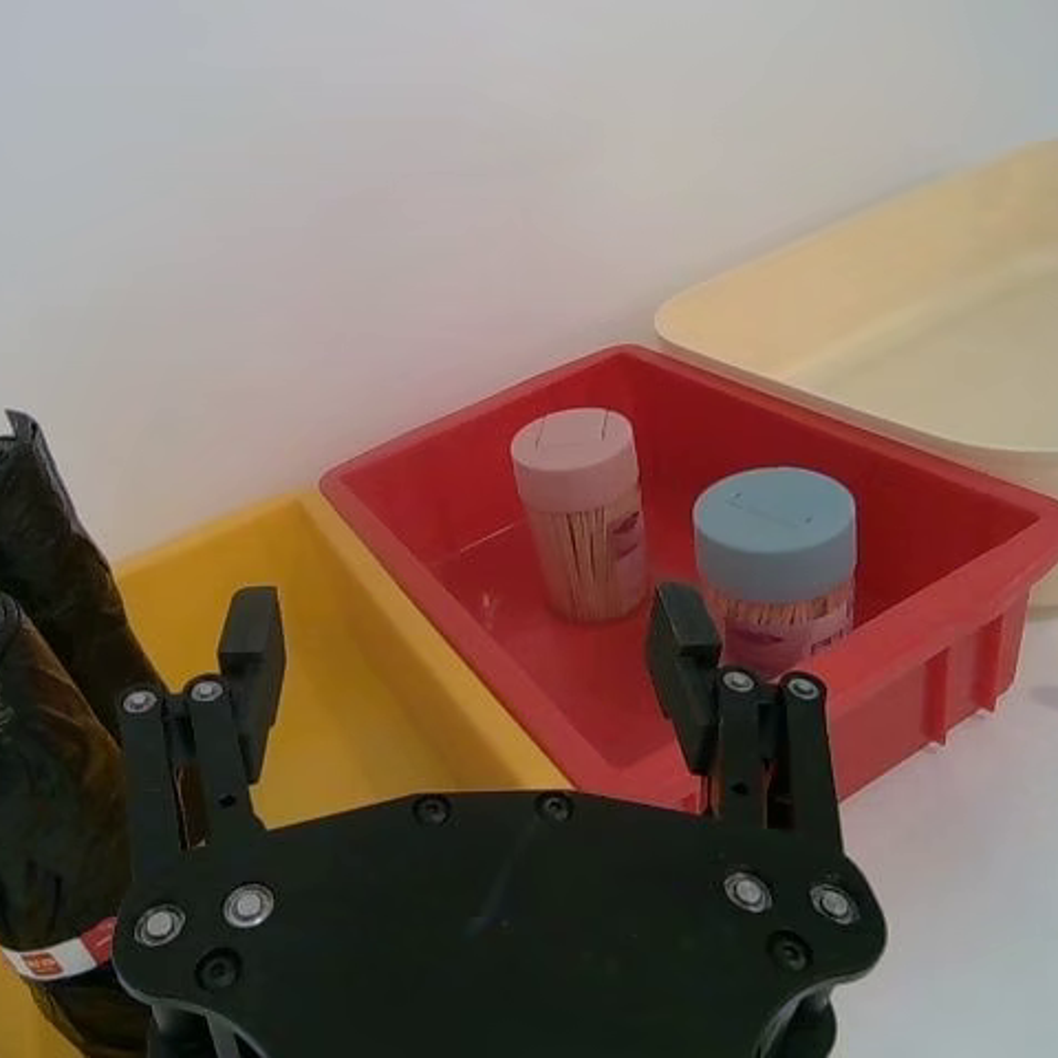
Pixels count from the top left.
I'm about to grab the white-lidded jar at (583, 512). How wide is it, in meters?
0.047m.

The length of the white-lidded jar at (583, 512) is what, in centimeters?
9.1cm.

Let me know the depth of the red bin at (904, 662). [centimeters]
24.0cm.

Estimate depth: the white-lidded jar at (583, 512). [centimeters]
34.7cm.

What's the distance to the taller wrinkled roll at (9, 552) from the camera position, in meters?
0.246m.

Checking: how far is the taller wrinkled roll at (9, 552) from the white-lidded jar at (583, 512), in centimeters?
20.4cm.

